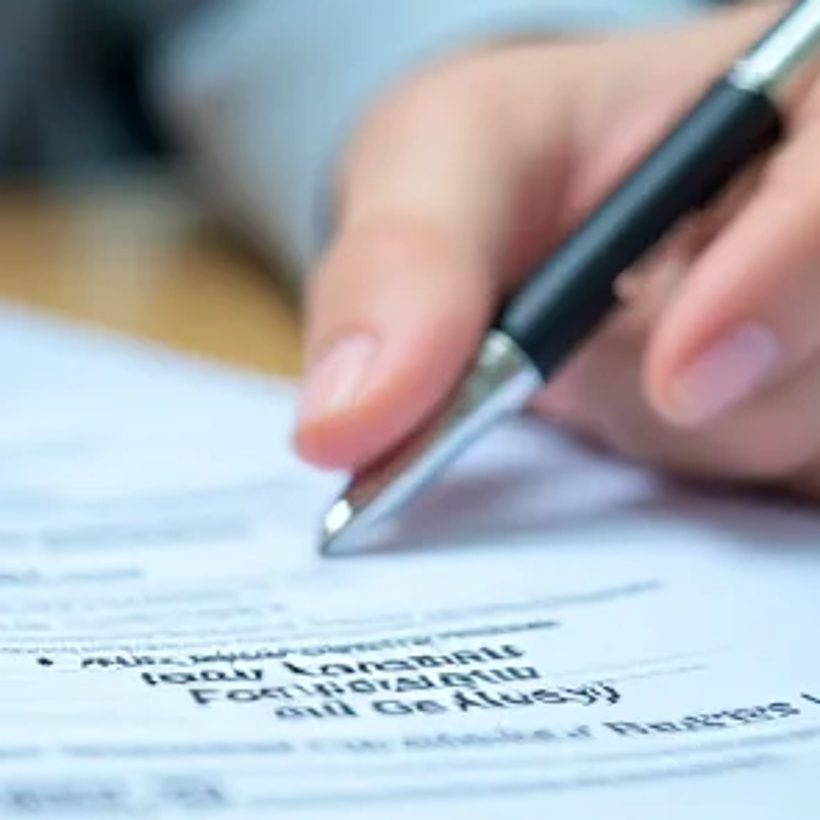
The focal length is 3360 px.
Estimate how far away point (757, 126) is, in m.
0.383
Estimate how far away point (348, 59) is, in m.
0.527
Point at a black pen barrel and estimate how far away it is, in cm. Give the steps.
Position in the image: (637, 220)
Edges: (518, 343), (763, 93)
Size in the image = sqrt((763 - 518)^2 + (343 - 93)^2) = 350 px
Actual size: about 3.9 cm
Depth = focal length * actual size / size in the image = 3360 * 3.9 / 350 = 37.4 cm
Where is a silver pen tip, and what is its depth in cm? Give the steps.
Position in the image: (429, 448)
Edges: (323, 554), (523, 354)
Size in the image = sqrt((523 - 323)^2 + (554 - 354)^2) = 283 px
Actual size: about 3.1 cm
Depth = focal length * actual size / size in the image = 3360 * 3.1 / 283 = 36.8 cm
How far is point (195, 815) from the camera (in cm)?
27.9
